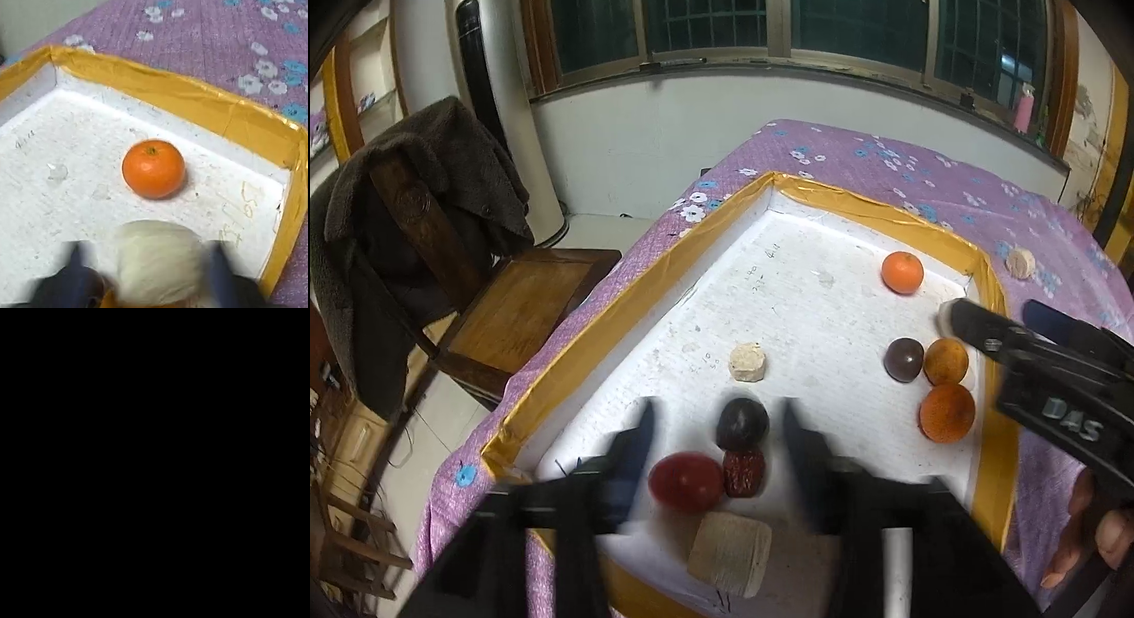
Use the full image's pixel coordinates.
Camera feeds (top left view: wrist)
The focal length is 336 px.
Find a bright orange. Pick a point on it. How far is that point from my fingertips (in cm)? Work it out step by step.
Where the fingertips would meet: at (148, 259), depth ≈ 12.9 cm
Bright orange: at (153, 169), depth ≈ 17.8 cm
Ahead = object depth - fingertip depth = 17.8 - 12.9 = 4.9 cm
Right of the fingertips ≈ 0.3 cm
Down from the fingertips ≈ -3.5 cm
Total distance = sqrt(ahead^2 + right^2 + down^2) = sqrt(4.9^2 + 0.3^2 + (-3.5)^2) = 6.0 cm
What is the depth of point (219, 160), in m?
0.21
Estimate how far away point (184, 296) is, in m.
0.12
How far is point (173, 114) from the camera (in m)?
0.22
